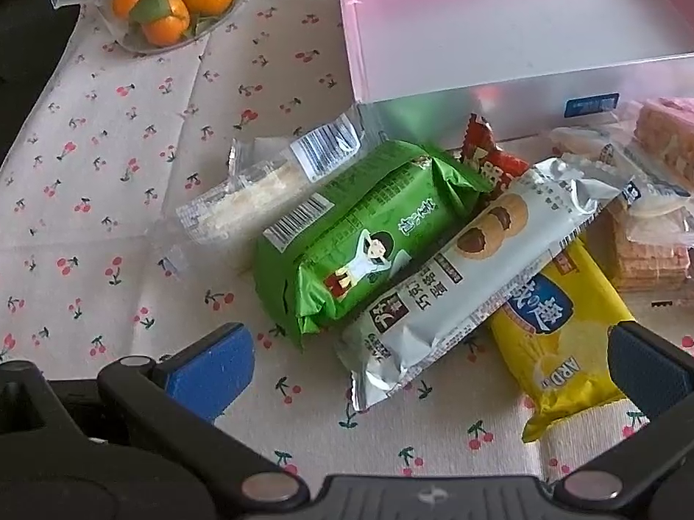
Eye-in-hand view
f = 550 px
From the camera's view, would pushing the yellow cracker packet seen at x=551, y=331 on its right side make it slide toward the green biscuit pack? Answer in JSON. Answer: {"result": "yes"}
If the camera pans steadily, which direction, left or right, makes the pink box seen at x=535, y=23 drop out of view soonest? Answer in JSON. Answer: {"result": "left"}
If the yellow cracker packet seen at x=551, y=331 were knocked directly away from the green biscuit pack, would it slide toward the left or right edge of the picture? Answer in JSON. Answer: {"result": "right"}
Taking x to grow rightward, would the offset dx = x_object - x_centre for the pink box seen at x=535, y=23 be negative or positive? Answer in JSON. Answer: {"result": "positive"}
